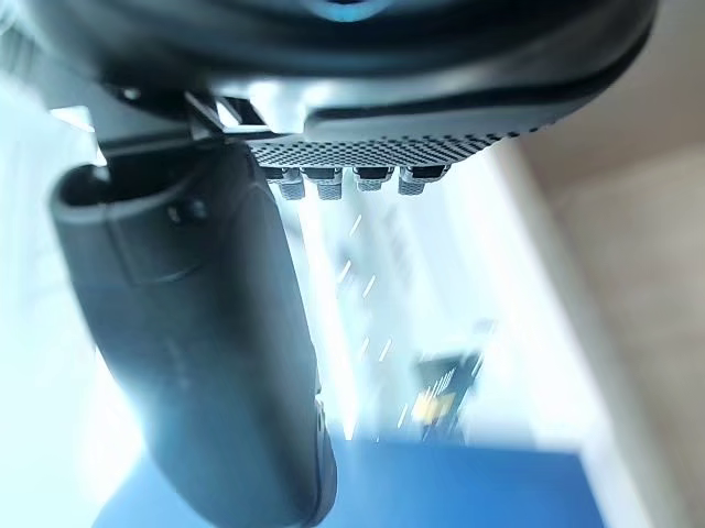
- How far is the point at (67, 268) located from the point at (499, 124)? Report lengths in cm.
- About 7.2 cm.
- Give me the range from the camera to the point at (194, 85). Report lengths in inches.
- About 1.8 in.
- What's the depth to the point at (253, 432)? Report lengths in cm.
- About 6.4 cm.
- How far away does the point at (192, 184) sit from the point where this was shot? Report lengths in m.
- About 0.045 m.
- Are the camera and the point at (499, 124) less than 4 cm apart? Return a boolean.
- False
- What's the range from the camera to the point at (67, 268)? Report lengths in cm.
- About 4.6 cm.
